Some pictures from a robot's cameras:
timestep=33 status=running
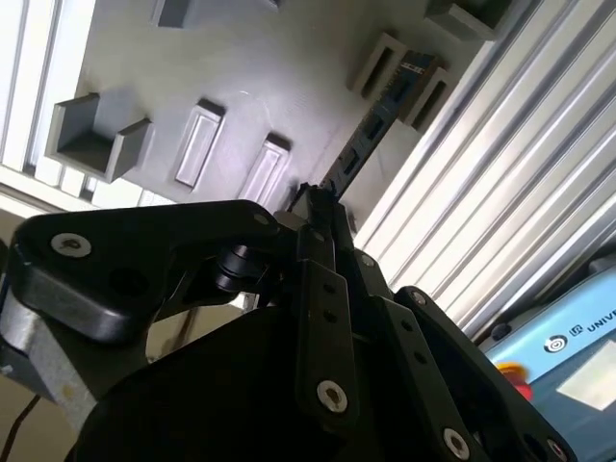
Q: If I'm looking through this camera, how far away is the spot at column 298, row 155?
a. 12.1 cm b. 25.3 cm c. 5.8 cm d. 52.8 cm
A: b
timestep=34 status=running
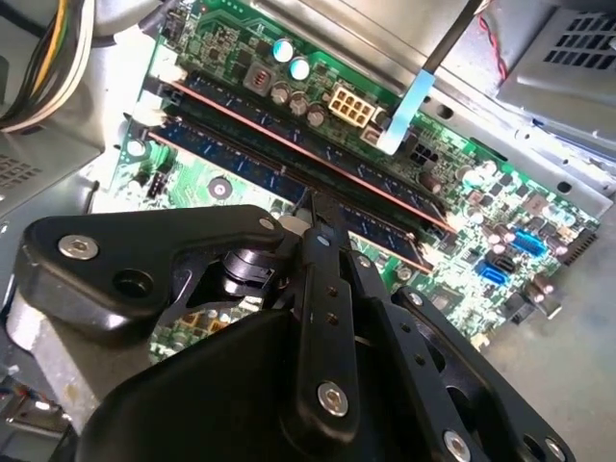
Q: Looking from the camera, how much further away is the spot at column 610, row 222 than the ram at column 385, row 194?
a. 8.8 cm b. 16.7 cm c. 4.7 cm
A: c
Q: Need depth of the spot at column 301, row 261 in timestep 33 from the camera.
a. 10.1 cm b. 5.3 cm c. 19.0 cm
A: a
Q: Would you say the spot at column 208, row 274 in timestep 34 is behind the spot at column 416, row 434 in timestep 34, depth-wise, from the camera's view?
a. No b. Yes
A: b
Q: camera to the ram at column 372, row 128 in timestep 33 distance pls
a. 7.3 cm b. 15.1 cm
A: b
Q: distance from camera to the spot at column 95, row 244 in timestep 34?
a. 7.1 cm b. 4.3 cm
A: a
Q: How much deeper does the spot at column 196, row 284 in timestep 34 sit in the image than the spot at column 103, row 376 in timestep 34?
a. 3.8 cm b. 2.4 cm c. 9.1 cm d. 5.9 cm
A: a
